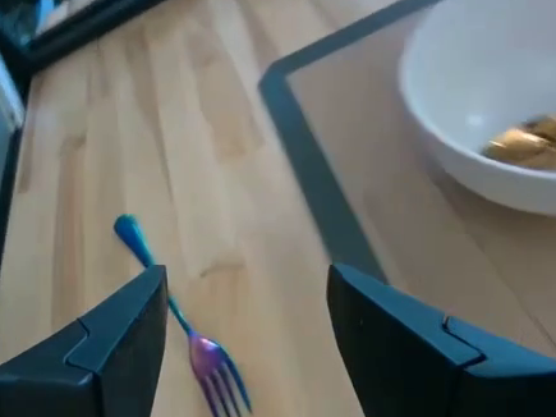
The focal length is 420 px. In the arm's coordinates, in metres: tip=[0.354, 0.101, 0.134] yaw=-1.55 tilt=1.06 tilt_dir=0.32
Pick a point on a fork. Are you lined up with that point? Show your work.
Fork: pixel (212, 366)
Where the gripper would land if it went straight down: (365, 396)
Offset right in the image ≈ -0.085 m
Offset up in the image ≈ 0.024 m
Image right, in the arm's axes = (cos(yaw), sin(yaw)) = (cos(-1.55), sin(-1.55)) = (0.021, -1.000)
Image up, in the arm's axes = (-sin(yaw), cos(yaw)) = (1.000, 0.021)
Move = offset right × image right + offset up × image up = -0.085 × (0.021, -1.000) + 0.024 × (1.000, 0.021) = (0.022, 0.086) m
Target = tip + move = (0.354, 0.101) + (0.022, 0.086) = (0.376, 0.187) m
Distance to move = √(0.022² + 0.086²) = 0.089 m
Lined up (within 0.02 m)? 0.089 ≥ 0.02, so no
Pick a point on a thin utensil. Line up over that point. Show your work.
Thin utensil: pixel (540, 146)
Where the gripper would land if it went straight down: (365, 396)
Offset right in the image ≈ 0.116 m
Offset up in the image ≈ 0.109 m
Image right, in the arm's axes = (cos(yaw), sin(yaw)) = (cos(-1.55), sin(-1.55)) = (0.021, -1.000)
Image up, in the arm's axes = (-sin(yaw), cos(yaw)) = (1.000, 0.021)
Move = offset right × image right + offset up × image up = 0.116 × (0.021, -1.000) + 0.109 × (1.000, 0.021) = (0.111, -0.114) m
Target = tip + move = (0.354, 0.101) + (0.111, -0.114) = (0.465, -0.013) m
Distance to move = √(0.111² + (-0.114)²) = 0.159 m
Lined up already (within 0.02 m)? 0.159 ≥ 0.02, so no
